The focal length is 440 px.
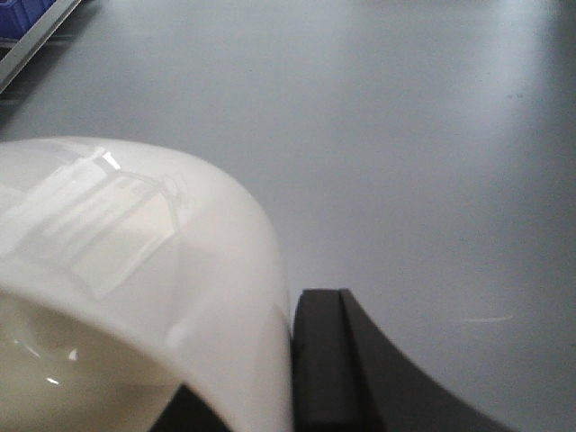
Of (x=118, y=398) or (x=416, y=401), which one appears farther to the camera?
(x=118, y=398)

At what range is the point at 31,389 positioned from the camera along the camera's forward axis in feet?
0.46

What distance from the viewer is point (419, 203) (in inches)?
53.30

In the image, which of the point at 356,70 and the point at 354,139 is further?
the point at 356,70

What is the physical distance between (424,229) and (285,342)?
1.26m

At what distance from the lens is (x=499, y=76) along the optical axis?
1.68 metres

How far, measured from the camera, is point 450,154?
1.46 meters

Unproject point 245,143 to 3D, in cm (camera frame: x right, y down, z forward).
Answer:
(-15.7, -21.8, 164.7)

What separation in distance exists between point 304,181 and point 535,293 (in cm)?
72.4

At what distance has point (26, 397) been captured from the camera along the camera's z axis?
5.47 inches

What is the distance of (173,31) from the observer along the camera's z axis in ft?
7.46

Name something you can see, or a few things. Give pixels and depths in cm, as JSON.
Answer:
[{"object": "white bin", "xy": [134, 234], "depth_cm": 8.8}]

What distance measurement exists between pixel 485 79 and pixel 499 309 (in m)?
0.93

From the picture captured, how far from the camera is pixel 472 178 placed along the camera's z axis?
1385 millimetres

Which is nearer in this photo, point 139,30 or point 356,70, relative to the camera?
point 356,70

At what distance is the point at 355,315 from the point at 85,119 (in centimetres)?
202.0

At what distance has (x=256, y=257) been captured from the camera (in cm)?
11.8

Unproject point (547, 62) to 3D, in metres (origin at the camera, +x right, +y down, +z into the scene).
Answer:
(0.961, -0.522, 1.682)
